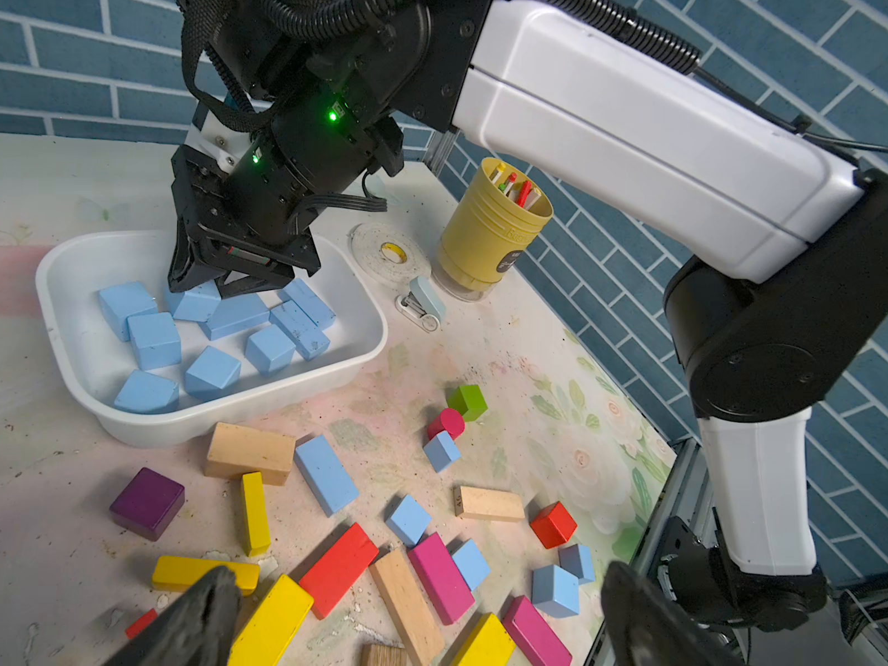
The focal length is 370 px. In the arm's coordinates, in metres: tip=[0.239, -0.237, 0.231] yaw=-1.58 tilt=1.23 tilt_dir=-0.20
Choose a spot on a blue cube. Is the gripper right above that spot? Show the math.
Blue cube: pixel (127, 301)
Spot straight below the gripper: (274, 646)
Gap right in the picture ≈ -0.165 m
Gap up in the picture ≈ 0.204 m
Picture right, in the arm's axes = (cos(yaw), sin(yaw)) = (cos(-1.58), sin(-1.58)) = (-0.009, -1.000)
Picture up, in the arm's axes = (-sin(yaw), cos(yaw)) = (1.000, -0.009)
Move = gap right × picture right + gap up × picture up = -0.165 × (-0.009, -1.000) + 0.204 × (1.000, -0.009) = (0.205, 0.163) m
Goal = tip + move = (0.239, -0.237) + (0.205, 0.163) = (0.444, -0.074) m
Distance to move = √(0.205² + 0.163²) = 0.262 m
Lined up (within 0.02 m)? 0.262 ≥ 0.02, so no
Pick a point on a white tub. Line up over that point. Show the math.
White tub: pixel (94, 261)
Spot straight below the gripper: (274, 646)
Gap right in the picture ≈ -0.190 m
Gap up in the picture ≈ 0.215 m
Picture right, in the arm's axes = (cos(yaw), sin(yaw)) = (cos(-1.58), sin(-1.58)) = (-0.009, -1.000)
Picture up, in the arm's axes = (-sin(yaw), cos(yaw)) = (1.000, -0.009)
Move = gap right × picture right + gap up × picture up = -0.190 × (-0.009, -1.000) + 0.215 × (1.000, -0.009) = (0.217, 0.188) m
Goal = tip + move = (0.239, -0.237) + (0.217, 0.188) = (0.456, -0.049) m
Distance to move = √(0.217² + 0.188²) = 0.287 m
Lined up before moving (within 0.02 m)? 0.287 ≥ 0.02, so no
